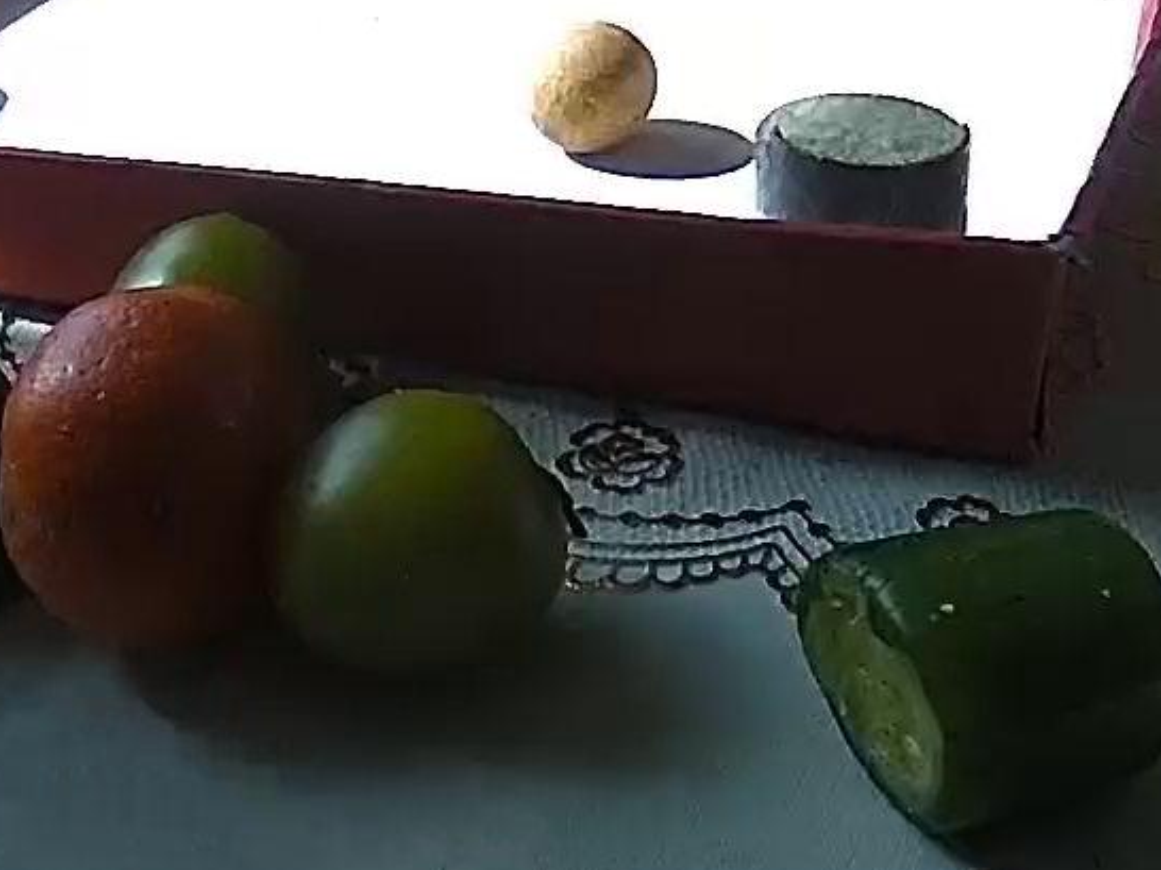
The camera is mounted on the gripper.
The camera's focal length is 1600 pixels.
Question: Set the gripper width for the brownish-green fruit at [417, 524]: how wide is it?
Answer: 3.3cm.

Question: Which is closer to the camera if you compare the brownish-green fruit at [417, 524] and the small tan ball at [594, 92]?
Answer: The brownish-green fruit.

